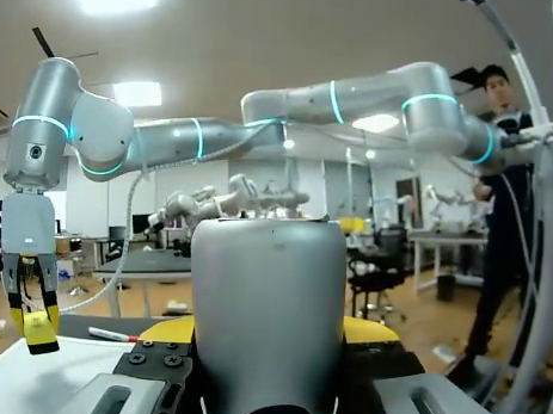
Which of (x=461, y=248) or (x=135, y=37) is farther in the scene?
(x=461, y=248)

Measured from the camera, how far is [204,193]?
7.317 feet

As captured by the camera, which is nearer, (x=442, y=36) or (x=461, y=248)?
(x=442, y=36)

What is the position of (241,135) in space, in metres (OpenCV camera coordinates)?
(-0.075, -0.155, 0.529)

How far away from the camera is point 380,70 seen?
8.050 ft

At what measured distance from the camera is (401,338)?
1.721m

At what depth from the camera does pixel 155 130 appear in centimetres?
42.6

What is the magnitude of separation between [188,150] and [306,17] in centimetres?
196.8

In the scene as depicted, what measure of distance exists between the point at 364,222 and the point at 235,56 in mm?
3744

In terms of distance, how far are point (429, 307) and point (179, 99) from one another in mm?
3976

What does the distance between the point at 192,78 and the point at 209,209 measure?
6.377 feet

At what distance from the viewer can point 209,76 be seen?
256.4 centimetres

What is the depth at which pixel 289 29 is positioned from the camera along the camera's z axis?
183.9 centimetres

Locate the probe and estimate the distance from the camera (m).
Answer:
(268,297), 0.065 m

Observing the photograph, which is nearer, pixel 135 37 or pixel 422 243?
pixel 135 37

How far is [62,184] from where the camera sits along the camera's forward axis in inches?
146.54

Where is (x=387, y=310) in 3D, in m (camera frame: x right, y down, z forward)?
(1.155, 1.073, 2.290)

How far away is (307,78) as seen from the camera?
2.702 metres
